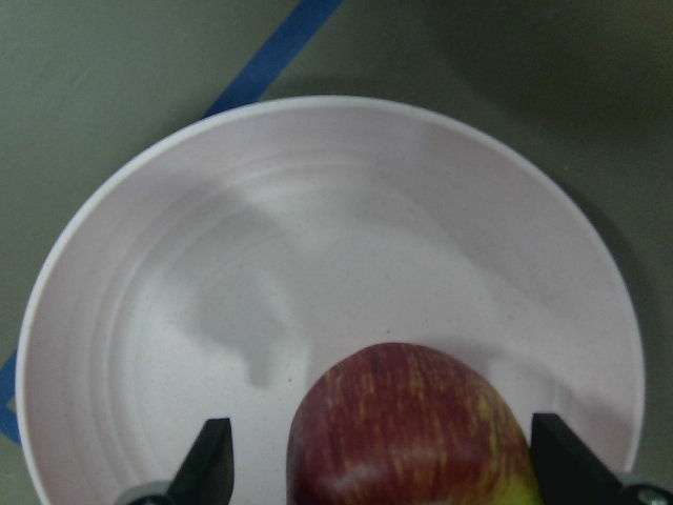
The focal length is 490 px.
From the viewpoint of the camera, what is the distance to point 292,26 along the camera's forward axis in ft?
0.516

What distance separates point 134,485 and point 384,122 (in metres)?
0.154

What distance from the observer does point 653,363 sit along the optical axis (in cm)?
18.2

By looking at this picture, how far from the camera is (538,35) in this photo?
0.159 m

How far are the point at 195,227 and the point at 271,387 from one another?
0.209ft

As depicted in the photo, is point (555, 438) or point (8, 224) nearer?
point (555, 438)

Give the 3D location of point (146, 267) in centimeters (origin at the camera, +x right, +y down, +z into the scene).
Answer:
(-6.5, 0.5, 16.3)

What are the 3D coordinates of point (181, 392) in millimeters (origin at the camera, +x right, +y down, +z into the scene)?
(-58, 51, 176)

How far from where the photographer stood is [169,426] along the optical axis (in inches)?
7.02

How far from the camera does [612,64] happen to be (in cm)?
16.1

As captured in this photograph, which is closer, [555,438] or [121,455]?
[555,438]

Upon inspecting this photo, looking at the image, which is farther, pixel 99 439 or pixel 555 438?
pixel 99 439

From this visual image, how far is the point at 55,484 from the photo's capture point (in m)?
0.160

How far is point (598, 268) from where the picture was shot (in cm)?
14.9

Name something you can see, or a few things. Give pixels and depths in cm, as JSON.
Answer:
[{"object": "flat pink plate", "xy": [315, 230], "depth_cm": 16.7}, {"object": "red apple", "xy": [410, 431], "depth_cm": 12.3}]

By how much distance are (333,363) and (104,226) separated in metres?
0.089

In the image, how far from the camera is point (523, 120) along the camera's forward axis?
16.4cm

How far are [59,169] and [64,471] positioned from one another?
0.102 meters
